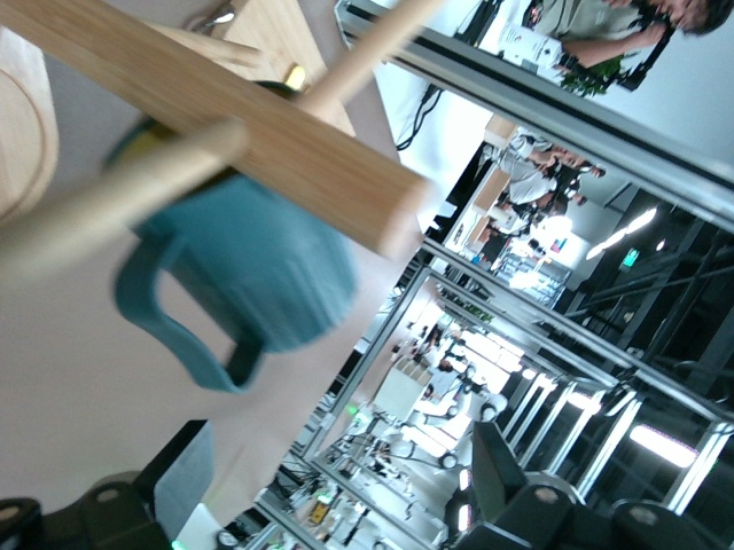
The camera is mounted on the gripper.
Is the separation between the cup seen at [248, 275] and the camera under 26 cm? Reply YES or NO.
YES
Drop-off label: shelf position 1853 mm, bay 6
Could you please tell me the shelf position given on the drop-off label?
1853 mm
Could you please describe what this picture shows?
A tilted view from a gripper shows a wooden rod structure and a mug on a table, with a busy, brightly lit workspace full of metal frames and people in the background.
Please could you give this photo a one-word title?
Workshop
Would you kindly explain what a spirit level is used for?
A spirit level is used to check whether a surface is perfectly horizontal or vertical.
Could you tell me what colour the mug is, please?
The mug is teal blue.
